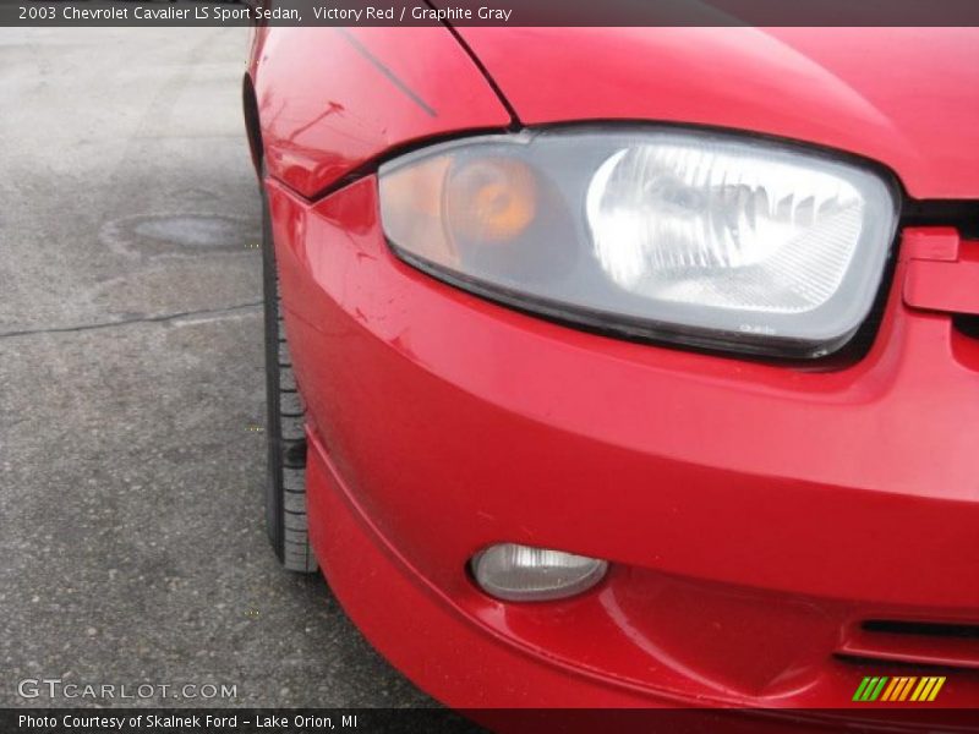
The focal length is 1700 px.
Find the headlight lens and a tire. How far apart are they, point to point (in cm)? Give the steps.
Headlight lens: at (651, 231), depth ≈ 140.6 cm
Tire: at (280, 425), depth ≈ 186.6 cm
Offset across the image ≈ 40.4 cm
Depth offset = 186.6 − 140.6 = 46.0 cm
Distance = √(offset across the image² + depth offset²) = √(40.4² + 46.0²) = 61.2 cm
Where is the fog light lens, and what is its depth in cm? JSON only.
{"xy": [535, 573], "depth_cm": 142.7}
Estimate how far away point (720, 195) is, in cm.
140.1
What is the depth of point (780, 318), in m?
1.37
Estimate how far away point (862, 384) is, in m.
1.33
